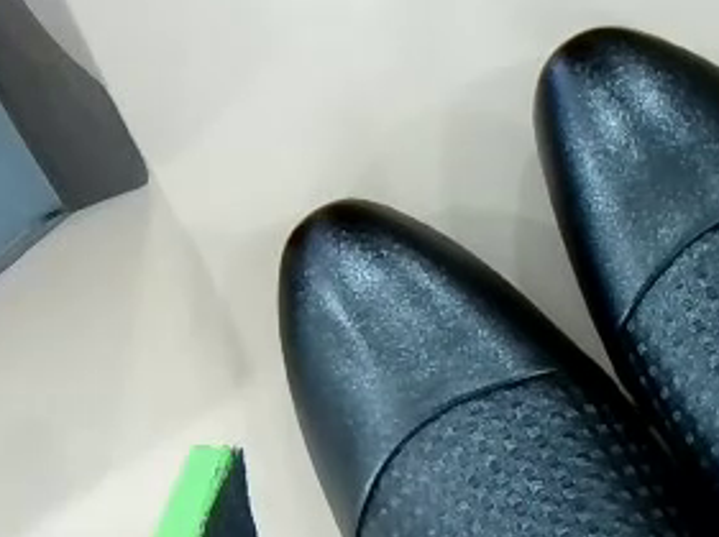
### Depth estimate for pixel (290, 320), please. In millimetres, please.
Close to 236 millimetres.

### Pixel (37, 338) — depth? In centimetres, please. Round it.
Close to 29 centimetres.

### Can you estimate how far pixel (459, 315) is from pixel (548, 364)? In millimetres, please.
Around 24 millimetres.

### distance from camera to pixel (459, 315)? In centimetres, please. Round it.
21 centimetres.

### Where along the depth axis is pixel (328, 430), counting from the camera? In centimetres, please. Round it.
Roughly 23 centimetres.

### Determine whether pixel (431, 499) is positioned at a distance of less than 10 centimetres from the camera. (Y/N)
N

